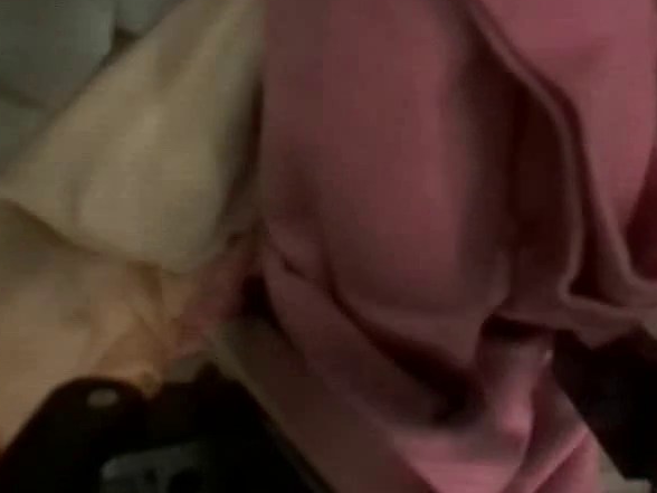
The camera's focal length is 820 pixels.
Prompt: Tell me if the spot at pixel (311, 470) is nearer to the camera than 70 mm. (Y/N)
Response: N.

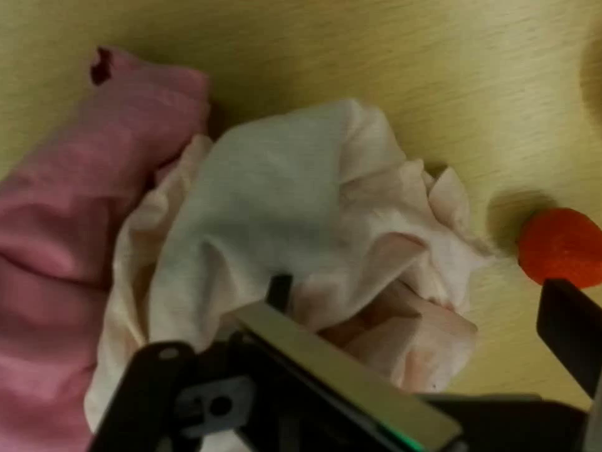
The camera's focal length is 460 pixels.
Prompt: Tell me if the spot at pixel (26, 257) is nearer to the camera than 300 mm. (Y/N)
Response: Y.

